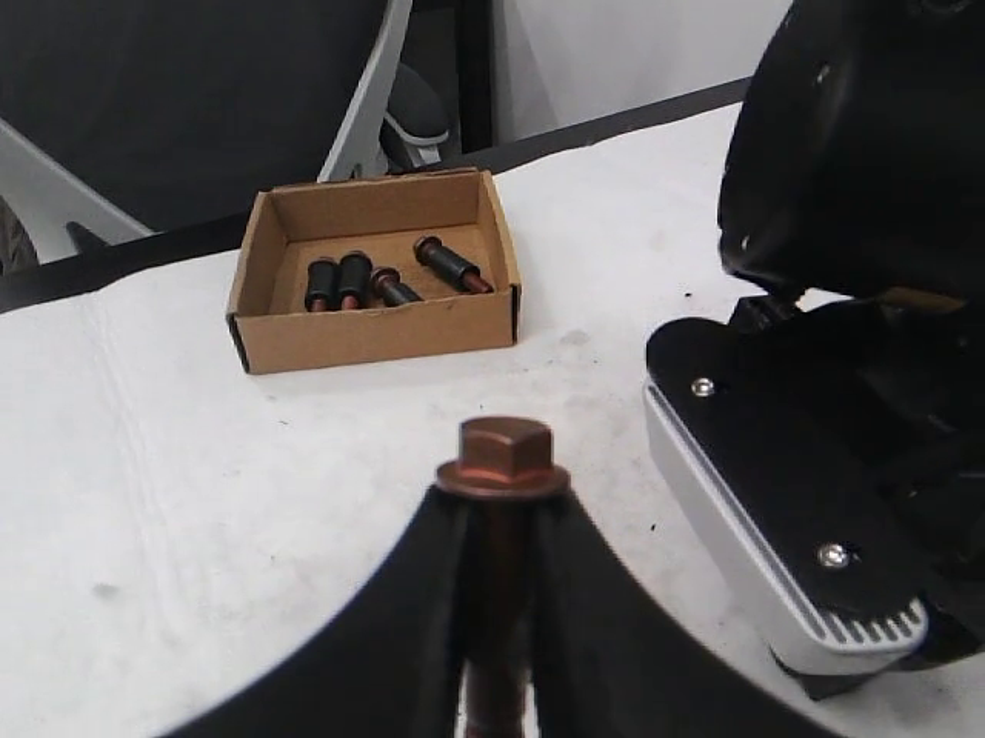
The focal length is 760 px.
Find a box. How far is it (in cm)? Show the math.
Location: (370, 329)
Edges: (232, 285), (514, 256)
Size in pixels = √((514 − 232)² + (285 − 256)²) = 283 px
True size ≈ 15.3 cm
Distance = focal length × true size / size in pixels = 760 × 15.3 / 283 = 41.1 cm
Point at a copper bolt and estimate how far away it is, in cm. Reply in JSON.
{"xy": [505, 455], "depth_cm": 10.9}
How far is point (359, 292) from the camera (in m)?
0.450
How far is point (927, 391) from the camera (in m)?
0.177
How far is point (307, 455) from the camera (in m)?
0.359
